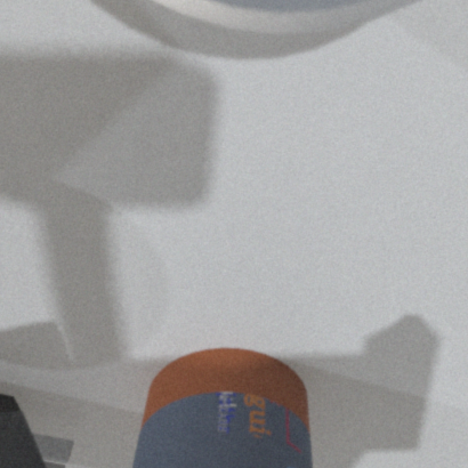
[request] Question for the scene: gripper goes 24 mm ahead in its facing direction — is point <371, 269> still beyond it? Write 1 for yes and 0 for no.
[reply] 1
[request] Please say distance from gripper finger tip until point <325, 78>. (Unit: mm)
[reply] 69 mm
[request] If we only count the gripper's forward direction, how far is point <392, 78> from the fingertips, in mm?
[reply] 50 mm
[request] Which direction, left or right, aligns the end effector with point <371, 269>?
[reply] right
